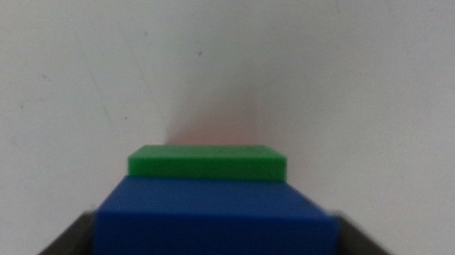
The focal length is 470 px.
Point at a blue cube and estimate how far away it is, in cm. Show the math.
Location: (215, 247)
Edges: (93, 246), (335, 246)
Size in the image = 335 - 93 = 242 px
Physical size ≈ 5.3 cm
Distance from the camera = focal length * physical size / size in the image = 470 * 5.3 / 242 = 10.3 cm
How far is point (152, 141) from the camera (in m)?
0.24
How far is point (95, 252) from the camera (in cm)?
9.4
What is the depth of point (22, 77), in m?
0.24
